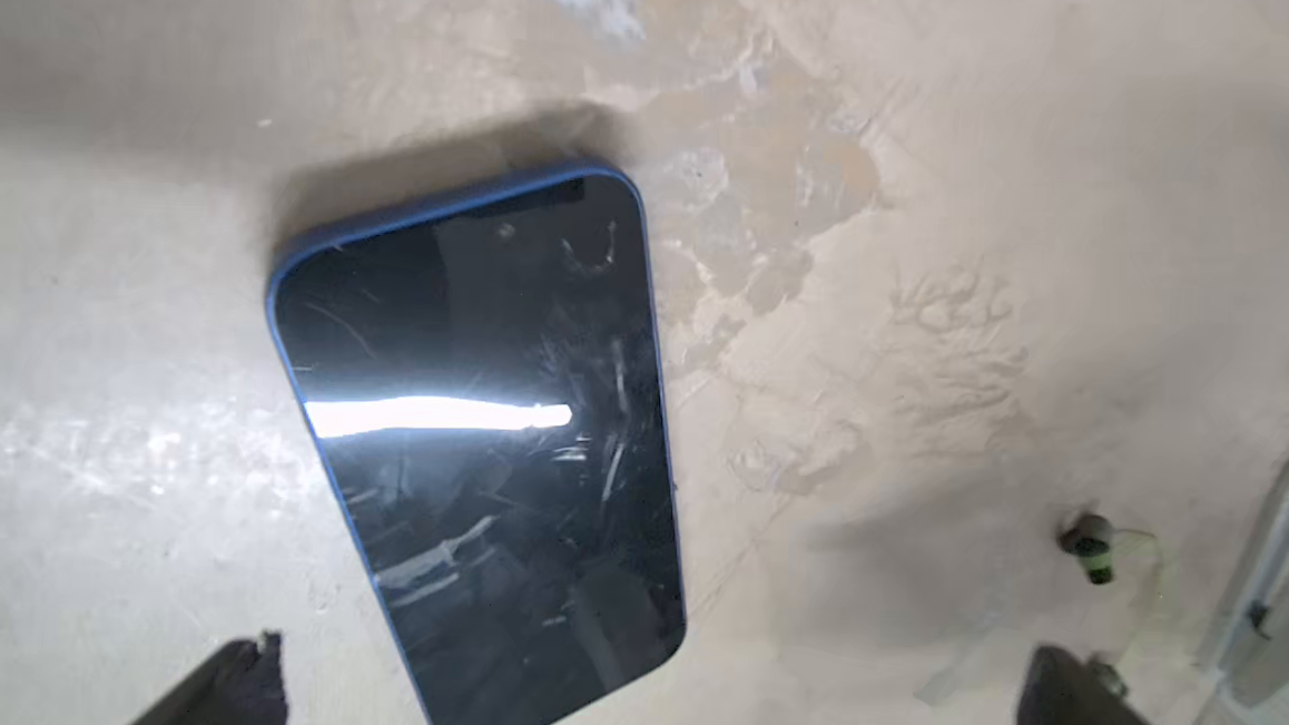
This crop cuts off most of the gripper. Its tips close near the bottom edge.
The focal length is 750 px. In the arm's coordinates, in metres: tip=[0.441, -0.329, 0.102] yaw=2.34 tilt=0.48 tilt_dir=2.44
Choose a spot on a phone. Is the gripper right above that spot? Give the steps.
Phone: at (458, 314)
Spot straight below the gripper: (510, 399)
Offset right in the image: about -0.009 m
Offset up in the image: about 0.020 m
Image right, in the arm's axes = (cos(yaw), sin(yaw)) = (cos(2.34), sin(2.34)) = (-0.696, 0.718)
Image up, in the arm's axes = (-sin(yaw), cos(yaw)) = (-0.718, -0.696)
Move = offset right * image right + offset up * image up = -0.009 * (-0.696, 0.718) + 0.020 * (-0.718, -0.696) = (-0.008, -0.020) m
Target = tip + move = (0.441, -0.329) + (-0.008, -0.020) = (0.433, -0.349) m
Distance to move = sqrt((-0.008)^2 + (-0.020)^2) = 0.022 m
Lined up (within 0.02 m)? 0.022 >= 0.02, so no
